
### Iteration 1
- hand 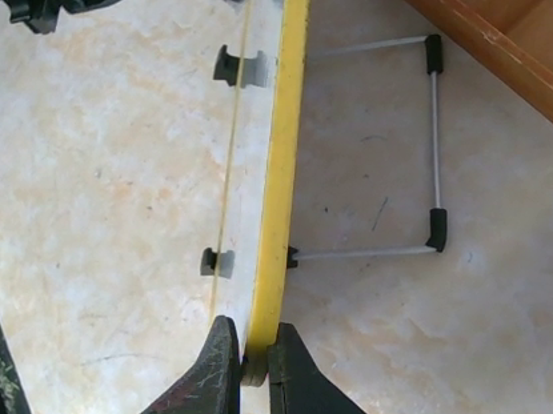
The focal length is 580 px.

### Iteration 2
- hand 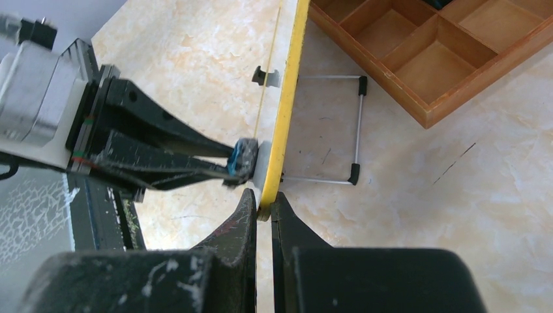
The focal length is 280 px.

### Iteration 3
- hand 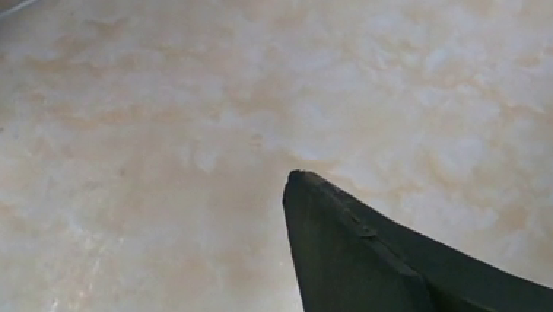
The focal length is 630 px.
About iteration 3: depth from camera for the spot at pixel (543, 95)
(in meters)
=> Close to 0.384 m.
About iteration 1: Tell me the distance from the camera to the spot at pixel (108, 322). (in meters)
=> The depth is 0.468 m.
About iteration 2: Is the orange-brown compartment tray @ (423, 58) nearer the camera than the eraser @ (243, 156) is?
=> nope
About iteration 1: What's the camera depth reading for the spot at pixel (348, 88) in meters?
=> 0.424 m or so.
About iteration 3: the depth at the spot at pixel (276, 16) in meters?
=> Looks like 0.381 m.
